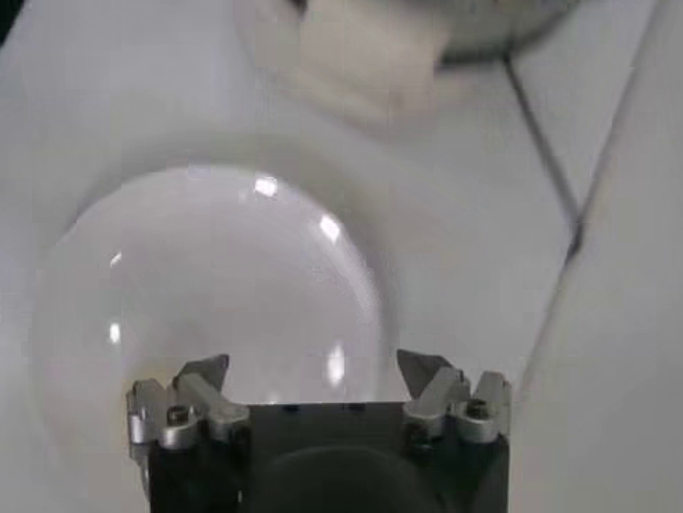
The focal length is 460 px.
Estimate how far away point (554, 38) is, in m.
0.502
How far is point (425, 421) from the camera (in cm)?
15.0
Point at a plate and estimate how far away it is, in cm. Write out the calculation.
Pixel: (205, 266)
Edge pixels: (36, 394), (350, 242)
Apparent size = sqrt((350 - 36)^2 + (394 - 242)^2) = 349 px
True size ≈ 30.7 cm
Depth = focal length * true size / apparent size = 460 * 30.7 / 349 = 40.5 cm
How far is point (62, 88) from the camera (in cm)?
41.7
